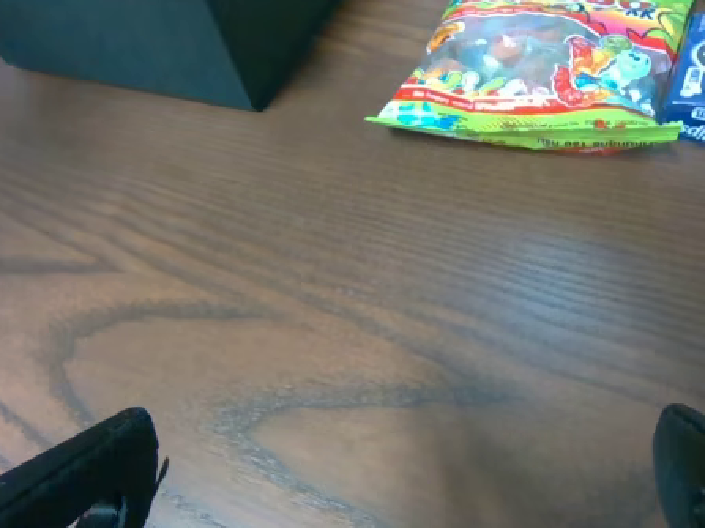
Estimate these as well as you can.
Question: What is the depth value of the spot at pixel 112,360? Use centimetres.
Answer: 22.9

Question: i need the depth for the spot at pixel 98,46
Use centimetres.
Answer: 29.8

Question: Measure the straight-line distance from the spot at pixel 663,254 to the spot at pixel 87,188. Use centimetres.
Answer: 29.1

Question: From where this photo was taken, how far away is the spot at pixel 436,196? Use centimetres.
Answer: 24.5

Question: How far away from the viewer does the spot at pixel 257,323 sit? Use centimetres.
Answer: 22.5

